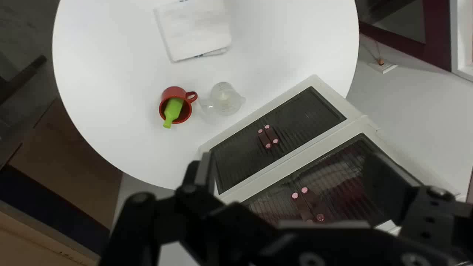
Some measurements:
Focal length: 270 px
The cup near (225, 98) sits eight hundred thirty-six millimetres from the camera.
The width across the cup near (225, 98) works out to one hundred twenty-three millimetres.
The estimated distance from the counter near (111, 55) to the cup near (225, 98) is three hundred thirty-six millimetres.
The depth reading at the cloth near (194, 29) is seven hundred thirty-one millimetres.
